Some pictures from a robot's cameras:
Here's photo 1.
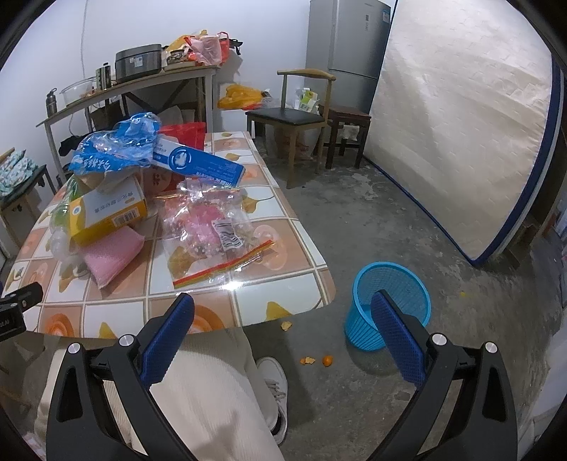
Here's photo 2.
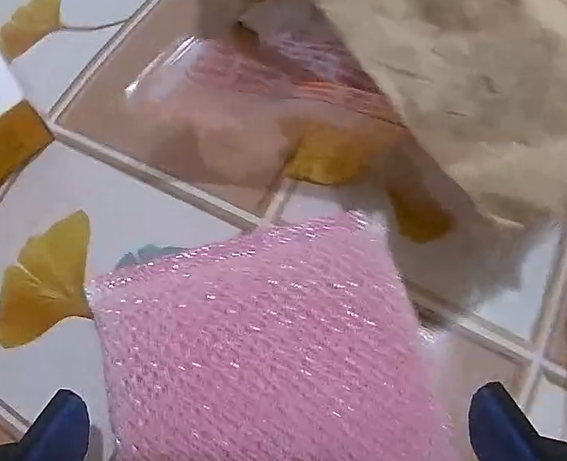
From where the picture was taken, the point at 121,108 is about 0.183 m away.
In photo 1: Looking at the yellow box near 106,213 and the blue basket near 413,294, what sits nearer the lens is the yellow box.
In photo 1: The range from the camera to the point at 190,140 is 0.335 m.
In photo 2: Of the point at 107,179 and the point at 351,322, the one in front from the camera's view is the point at 351,322.
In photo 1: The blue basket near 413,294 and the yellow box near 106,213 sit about 0.740 m from each other.
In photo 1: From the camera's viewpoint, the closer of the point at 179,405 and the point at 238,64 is the point at 179,405.
